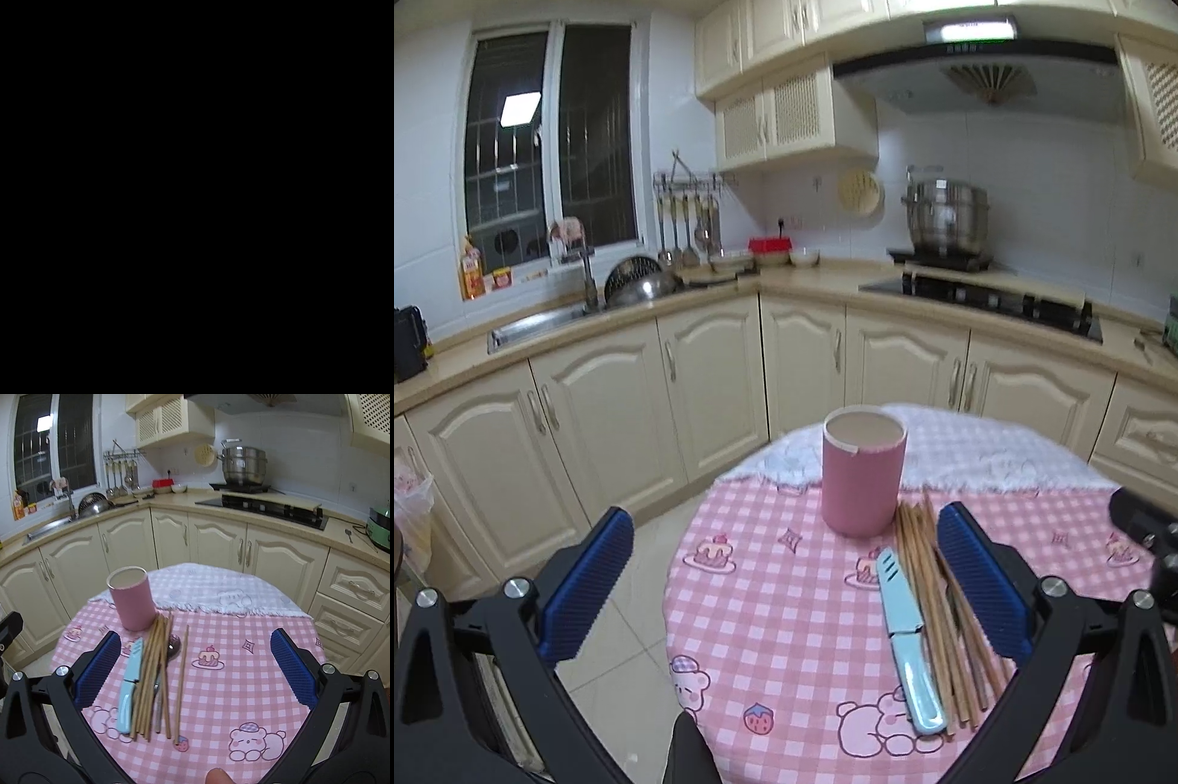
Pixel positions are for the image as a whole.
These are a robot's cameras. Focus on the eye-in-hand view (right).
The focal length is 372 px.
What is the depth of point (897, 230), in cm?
146.4
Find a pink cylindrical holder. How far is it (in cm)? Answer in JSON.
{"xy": [863, 473], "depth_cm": 32.6}
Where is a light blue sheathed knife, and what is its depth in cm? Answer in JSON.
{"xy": [905, 639], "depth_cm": 24.0}
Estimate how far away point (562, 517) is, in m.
1.058
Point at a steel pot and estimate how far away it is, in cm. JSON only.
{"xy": [947, 216], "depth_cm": 96.4}
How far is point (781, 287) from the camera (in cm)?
129.3
